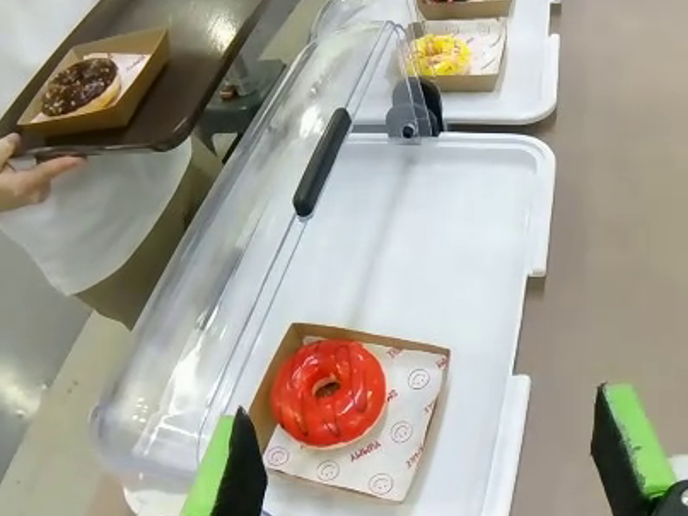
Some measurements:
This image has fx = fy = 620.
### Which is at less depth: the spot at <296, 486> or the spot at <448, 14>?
The spot at <296, 486>.

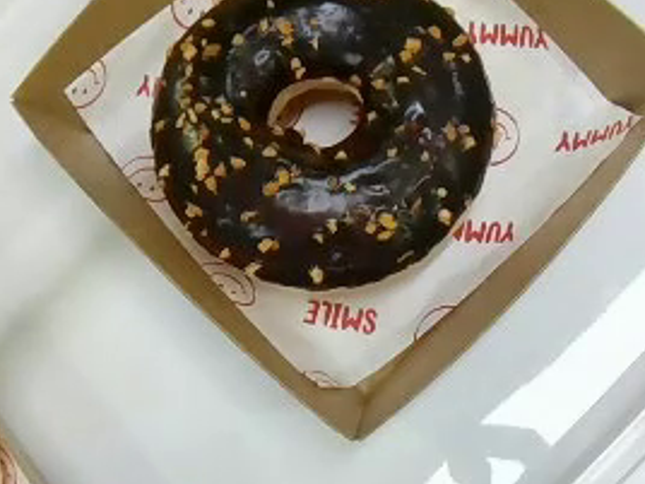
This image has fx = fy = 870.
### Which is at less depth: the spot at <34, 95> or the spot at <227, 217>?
The spot at <227, 217>.

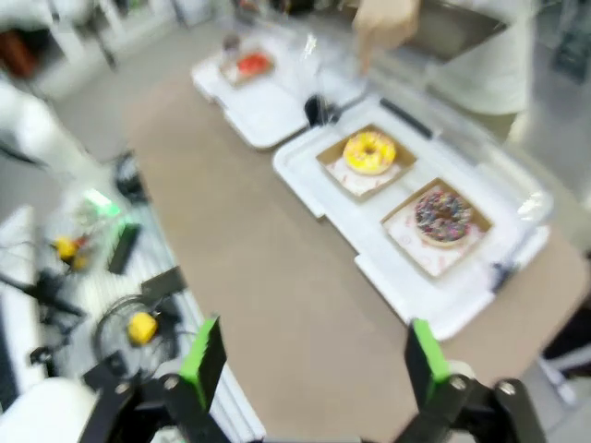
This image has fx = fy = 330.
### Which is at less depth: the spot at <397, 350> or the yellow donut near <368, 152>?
The spot at <397, 350>.

